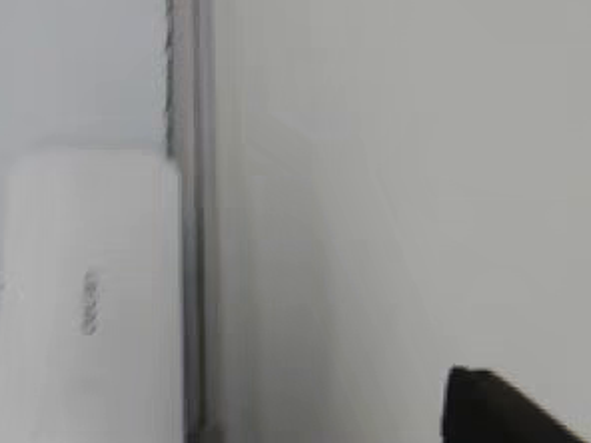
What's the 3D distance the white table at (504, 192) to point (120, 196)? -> I get 15.3cm.
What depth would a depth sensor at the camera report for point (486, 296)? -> 37.8cm from the camera.
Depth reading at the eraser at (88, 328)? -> Roughly 32.6cm from the viewpoint.
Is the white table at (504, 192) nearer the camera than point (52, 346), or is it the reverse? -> The closer one is point (52, 346).
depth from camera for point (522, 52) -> 43.5cm or so.
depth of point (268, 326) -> Approximately 36.2cm.
